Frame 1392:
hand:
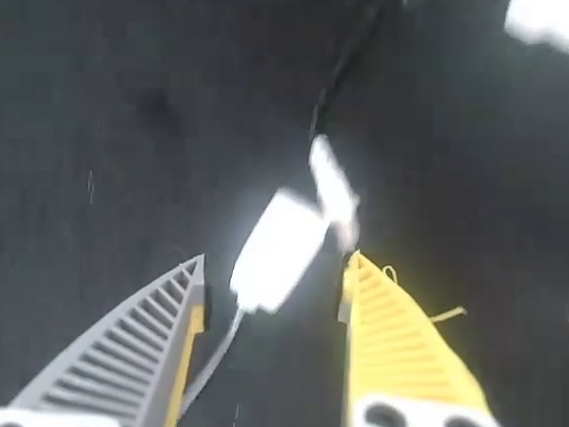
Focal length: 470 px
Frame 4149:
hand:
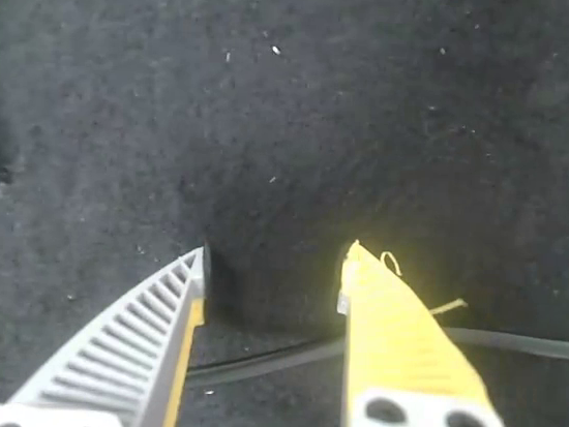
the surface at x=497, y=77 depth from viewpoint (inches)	4.7
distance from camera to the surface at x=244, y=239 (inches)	4.7
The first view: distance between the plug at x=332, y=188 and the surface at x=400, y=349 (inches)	5.9
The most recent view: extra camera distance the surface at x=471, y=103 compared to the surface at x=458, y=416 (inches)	1.7
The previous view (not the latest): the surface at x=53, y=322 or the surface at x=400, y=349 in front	surface at x=400, y=349
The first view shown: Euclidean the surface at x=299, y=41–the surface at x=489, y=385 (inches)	7.7
